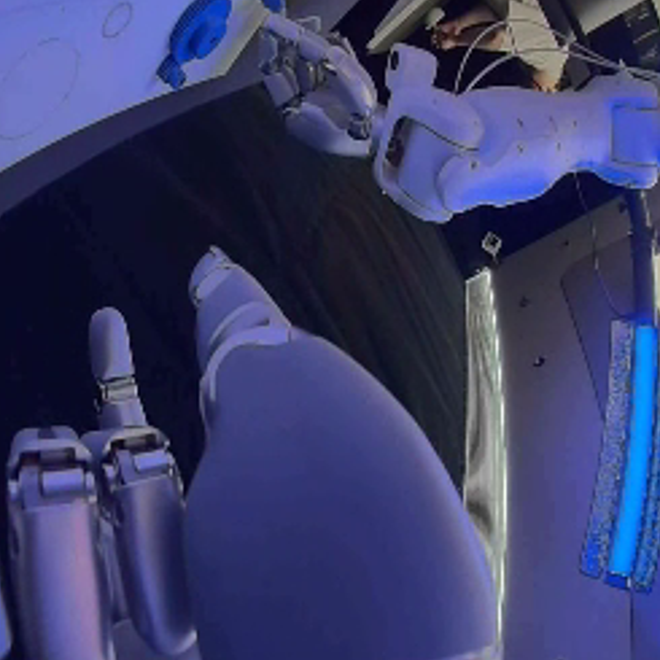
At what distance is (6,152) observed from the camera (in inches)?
6.25

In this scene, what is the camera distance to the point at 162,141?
41.8 centimetres

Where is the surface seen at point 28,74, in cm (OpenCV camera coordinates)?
(-15.0, -12.2, 13.4)

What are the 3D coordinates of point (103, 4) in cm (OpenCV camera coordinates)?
(-11.1, -15.5, 14.9)

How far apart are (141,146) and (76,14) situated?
0.267 meters

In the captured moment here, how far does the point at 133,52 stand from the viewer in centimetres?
21.3

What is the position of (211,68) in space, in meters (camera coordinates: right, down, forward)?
(-0.121, -0.250, 0.375)

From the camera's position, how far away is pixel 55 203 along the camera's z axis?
0.269 meters

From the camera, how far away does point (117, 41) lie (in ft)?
0.616

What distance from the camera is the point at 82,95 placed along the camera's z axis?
0.646ft

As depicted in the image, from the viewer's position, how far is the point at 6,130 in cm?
14.6

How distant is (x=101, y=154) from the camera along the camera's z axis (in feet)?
1.064

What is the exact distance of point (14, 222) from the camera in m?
0.229
